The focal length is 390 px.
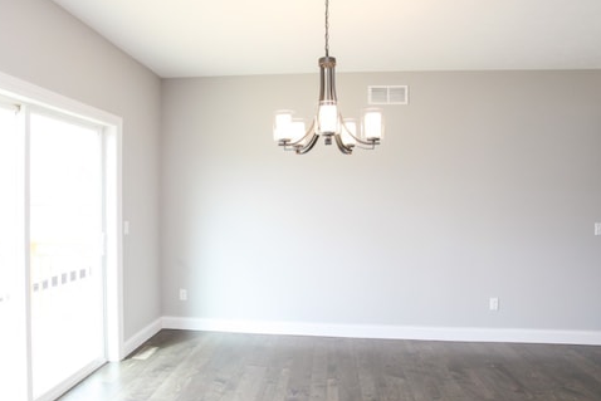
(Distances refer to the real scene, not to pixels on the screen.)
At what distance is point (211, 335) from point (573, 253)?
3.81 metres

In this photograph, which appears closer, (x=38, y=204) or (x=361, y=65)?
(x=38, y=204)

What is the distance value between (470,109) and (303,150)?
8.11ft

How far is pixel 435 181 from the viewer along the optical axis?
4.09 metres

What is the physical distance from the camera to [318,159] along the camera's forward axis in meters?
4.13

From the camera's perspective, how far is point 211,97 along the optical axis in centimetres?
421

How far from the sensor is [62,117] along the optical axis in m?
2.82

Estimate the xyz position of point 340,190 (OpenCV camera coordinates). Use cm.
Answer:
(41, -11, 413)

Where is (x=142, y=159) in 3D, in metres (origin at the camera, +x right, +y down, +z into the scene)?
(-1.60, -0.42, 3.87)

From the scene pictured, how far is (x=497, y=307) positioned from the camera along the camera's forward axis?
4078 millimetres

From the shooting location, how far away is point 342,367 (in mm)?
3363

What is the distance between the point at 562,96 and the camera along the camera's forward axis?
4.07 m

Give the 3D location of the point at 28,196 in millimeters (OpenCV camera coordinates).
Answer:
(-1786, -25, 2462)

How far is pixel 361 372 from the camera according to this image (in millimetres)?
3274

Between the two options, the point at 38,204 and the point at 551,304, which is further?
the point at 551,304

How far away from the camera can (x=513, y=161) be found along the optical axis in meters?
4.07

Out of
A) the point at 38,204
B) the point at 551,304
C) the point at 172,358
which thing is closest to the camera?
the point at 38,204

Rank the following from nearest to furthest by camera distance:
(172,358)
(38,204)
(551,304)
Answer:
(38,204) → (172,358) → (551,304)

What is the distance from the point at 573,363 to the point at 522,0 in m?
3.06

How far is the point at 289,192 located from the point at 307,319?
137 centimetres

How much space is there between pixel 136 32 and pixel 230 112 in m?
1.33

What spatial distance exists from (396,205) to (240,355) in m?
2.15

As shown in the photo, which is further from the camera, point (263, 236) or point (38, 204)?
point (263, 236)
